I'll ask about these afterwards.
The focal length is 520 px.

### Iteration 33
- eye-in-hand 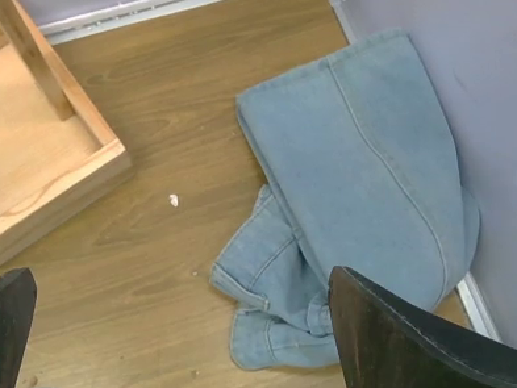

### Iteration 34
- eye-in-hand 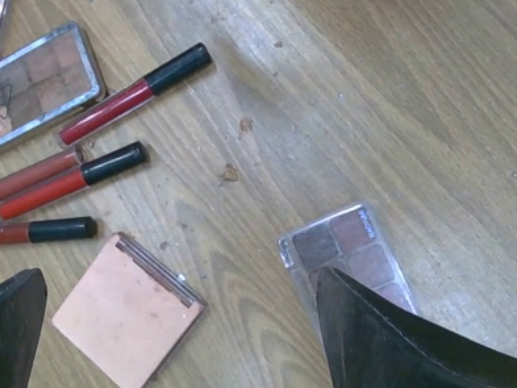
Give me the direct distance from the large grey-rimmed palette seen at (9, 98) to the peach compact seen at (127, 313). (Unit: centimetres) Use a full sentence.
The segment joining the large grey-rimmed palette seen at (9, 98) and the peach compact seen at (127, 313) has a length of 15.3 centimetres.

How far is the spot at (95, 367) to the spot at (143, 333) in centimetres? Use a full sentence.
The estimated distance from the spot at (143, 333) to the spot at (95, 367) is 4.3 centimetres.

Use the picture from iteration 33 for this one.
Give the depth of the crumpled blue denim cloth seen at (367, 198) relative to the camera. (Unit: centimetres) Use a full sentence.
The distance between the lens and the crumpled blue denim cloth seen at (367, 198) is 44.5 centimetres.

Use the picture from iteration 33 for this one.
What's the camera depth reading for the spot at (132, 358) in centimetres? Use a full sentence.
In camera coordinates, the spot at (132, 358) has a depth of 44.8 centimetres.

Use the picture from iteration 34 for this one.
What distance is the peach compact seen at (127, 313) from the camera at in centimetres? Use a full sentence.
Measured from the camera, the peach compact seen at (127, 313) is 28.1 centimetres away.

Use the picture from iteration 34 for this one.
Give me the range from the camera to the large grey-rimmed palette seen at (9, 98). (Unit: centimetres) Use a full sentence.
The estimated depth of the large grey-rimmed palette seen at (9, 98) from the camera is 30.6 centimetres.

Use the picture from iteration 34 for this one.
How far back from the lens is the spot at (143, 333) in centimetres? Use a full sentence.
The distance from the camera to the spot at (143, 333) is 27.8 centimetres.

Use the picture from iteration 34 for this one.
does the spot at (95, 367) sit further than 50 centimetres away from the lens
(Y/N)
N.

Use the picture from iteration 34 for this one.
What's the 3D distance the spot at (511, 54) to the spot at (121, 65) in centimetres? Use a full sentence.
The straight-line distance between the spot at (511, 54) and the spot at (121, 65) is 21.1 centimetres.

